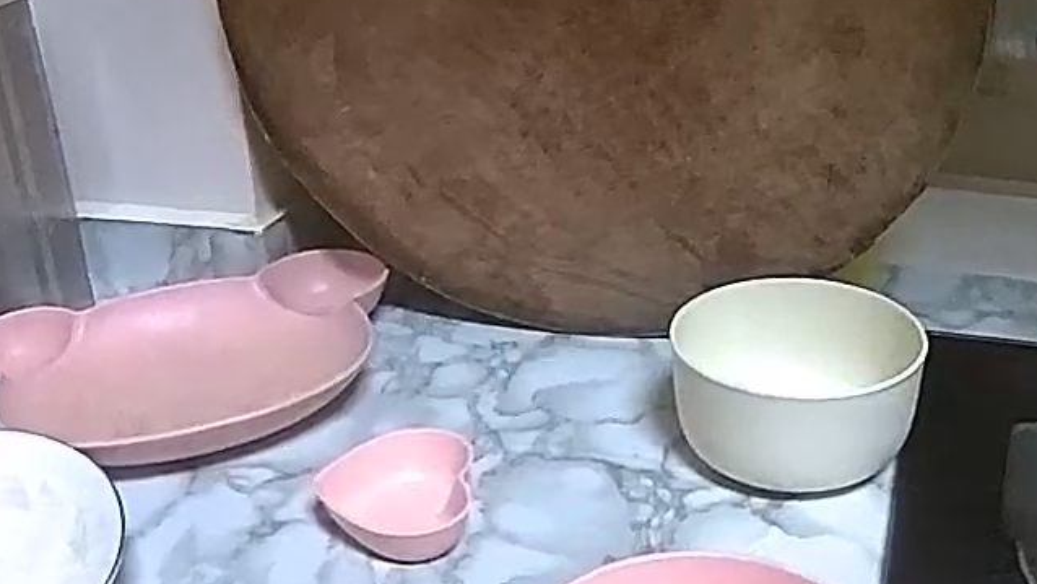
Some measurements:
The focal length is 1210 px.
Q: Poking the cream bowl at (823, 412) so it moves away from the image's vertical centre line: right or left side?
A: Left.
Q: To keep the cream bowl at (823, 412) in the shot while discarding one half, right or left, which half goes?
A: Left.
